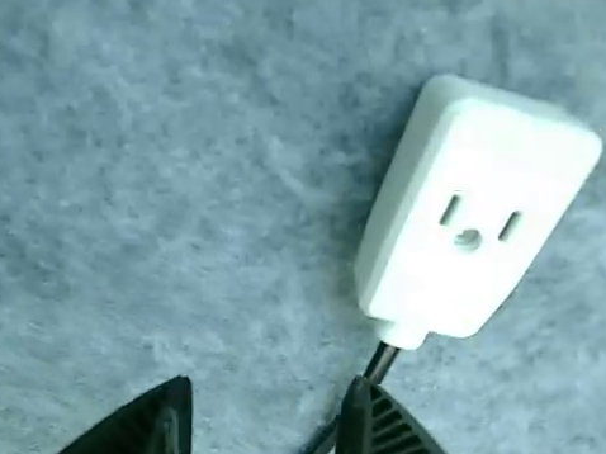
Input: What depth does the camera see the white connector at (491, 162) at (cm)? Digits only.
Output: 10.0
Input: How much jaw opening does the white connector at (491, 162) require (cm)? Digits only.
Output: 3.2
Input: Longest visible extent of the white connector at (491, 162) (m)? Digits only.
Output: 0.057
